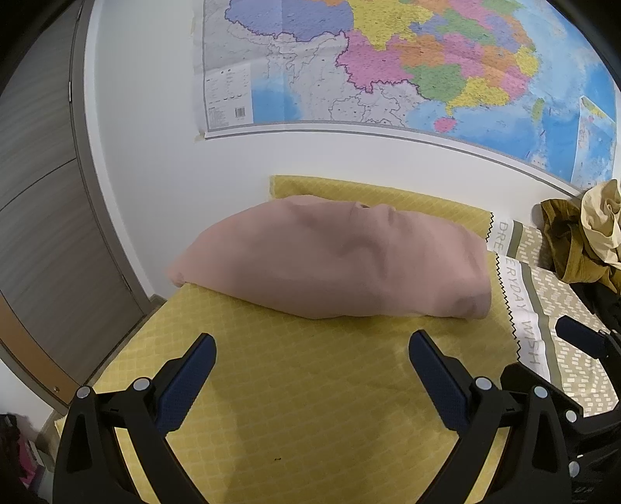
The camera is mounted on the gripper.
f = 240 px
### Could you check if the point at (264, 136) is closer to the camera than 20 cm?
no

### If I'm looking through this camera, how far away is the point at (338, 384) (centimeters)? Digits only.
17.9

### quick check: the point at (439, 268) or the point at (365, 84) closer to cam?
point at (439, 268)

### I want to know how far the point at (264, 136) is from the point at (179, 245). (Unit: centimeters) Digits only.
56.0

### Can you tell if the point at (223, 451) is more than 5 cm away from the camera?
yes

